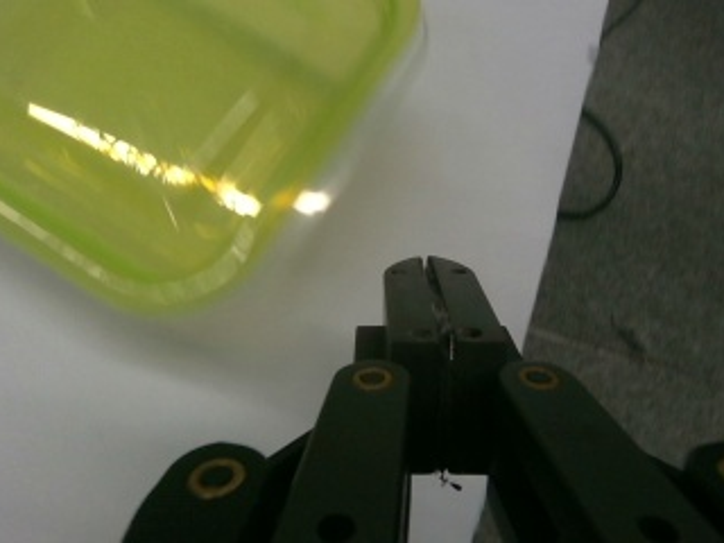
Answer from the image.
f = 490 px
Q1. The spot at (449, 145) is it farther from camera than the spot at (134, 435)? Answer yes or no.
A1. yes

Q2. The spot at (569, 66) is it farther from camera than the spot at (410, 360)? Answer yes or no.
A2. yes

Q3. Kindly provide the distance between the spot at (358, 121) and the spot at (410, 360). (Unit: millimetres)
A3. 120 millimetres

Q4. From this vantage point, how far off is the spot at (358, 121) (millimetres)?
A4. 177 millimetres

Q5. What distance separates the spot at (213, 66) from the camera (millimetres)?
A5. 184 millimetres

Q6. i need the depth for the spot at (503, 82)
(Unit: millimetres)
A6. 181 millimetres

